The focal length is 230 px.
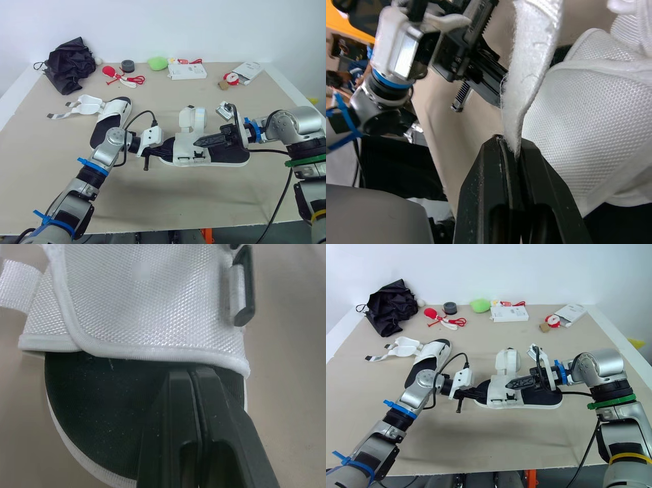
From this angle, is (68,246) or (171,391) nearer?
(171,391)

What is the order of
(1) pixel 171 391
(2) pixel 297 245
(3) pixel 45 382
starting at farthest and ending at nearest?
(2) pixel 297 245
(3) pixel 45 382
(1) pixel 171 391

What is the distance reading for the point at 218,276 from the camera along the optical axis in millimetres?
110

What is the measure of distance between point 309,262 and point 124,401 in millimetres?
180

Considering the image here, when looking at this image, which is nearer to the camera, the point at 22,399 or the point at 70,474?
the point at 70,474

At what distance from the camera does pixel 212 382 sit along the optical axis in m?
0.07

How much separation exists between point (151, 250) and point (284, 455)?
0.12m

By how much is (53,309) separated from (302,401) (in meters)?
0.13

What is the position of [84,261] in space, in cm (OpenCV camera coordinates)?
(-4.2, -5.6, 11.9)

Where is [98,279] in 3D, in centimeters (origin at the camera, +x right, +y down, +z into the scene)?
(-3.3, -4.4, 11.4)

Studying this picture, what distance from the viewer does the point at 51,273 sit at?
0.12m

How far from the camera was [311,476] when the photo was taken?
9.0 centimetres

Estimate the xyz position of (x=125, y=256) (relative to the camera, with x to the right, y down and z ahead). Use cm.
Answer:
(-1.9, -5.7, 11.6)

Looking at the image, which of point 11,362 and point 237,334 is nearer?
point 237,334

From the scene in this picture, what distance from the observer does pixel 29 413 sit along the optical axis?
0.354 ft

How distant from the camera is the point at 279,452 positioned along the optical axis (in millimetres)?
95

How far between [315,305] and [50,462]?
6.91 inches

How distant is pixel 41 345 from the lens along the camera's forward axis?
4.35 inches

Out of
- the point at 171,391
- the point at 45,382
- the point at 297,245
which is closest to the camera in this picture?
the point at 171,391

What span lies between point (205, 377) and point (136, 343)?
3.6 centimetres

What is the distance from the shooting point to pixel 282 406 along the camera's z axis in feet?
0.35

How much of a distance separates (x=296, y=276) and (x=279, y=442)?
5.06 inches

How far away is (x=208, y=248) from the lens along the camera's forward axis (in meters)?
0.11
